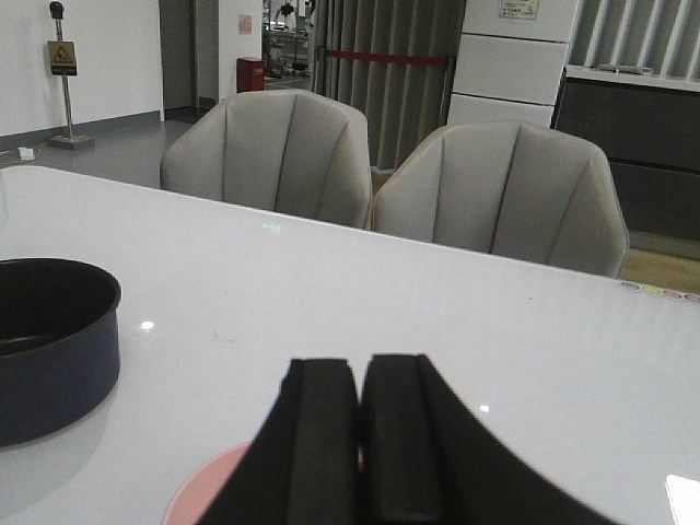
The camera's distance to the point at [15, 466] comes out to 394 millimetres.
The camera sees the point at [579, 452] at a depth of 458 millimetres.
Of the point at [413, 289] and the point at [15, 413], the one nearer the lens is the point at [15, 413].
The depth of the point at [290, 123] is 1191 millimetres.
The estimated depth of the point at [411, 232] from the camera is 1080 millimetres.
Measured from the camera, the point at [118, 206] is 902 millimetres away.
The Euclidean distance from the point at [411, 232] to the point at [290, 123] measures 374 millimetres.
